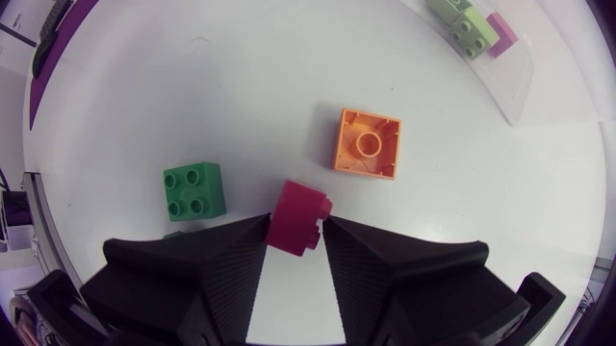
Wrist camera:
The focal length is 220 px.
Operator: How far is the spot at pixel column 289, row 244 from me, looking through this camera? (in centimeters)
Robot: 9.6 cm
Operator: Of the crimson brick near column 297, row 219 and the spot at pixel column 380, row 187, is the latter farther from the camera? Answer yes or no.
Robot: Yes
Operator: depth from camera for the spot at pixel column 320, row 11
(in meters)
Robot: 0.136 m
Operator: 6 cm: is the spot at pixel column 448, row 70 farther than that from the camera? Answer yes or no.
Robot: Yes
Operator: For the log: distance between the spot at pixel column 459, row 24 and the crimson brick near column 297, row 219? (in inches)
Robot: 6.9 in
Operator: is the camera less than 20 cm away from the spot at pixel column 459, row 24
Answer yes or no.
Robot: Yes
